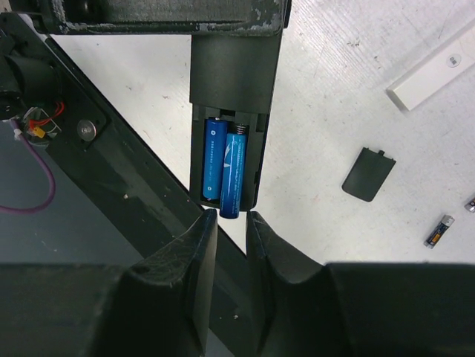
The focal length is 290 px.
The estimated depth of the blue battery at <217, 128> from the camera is 138 mm.
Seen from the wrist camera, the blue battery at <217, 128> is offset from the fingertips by 6 mm left.
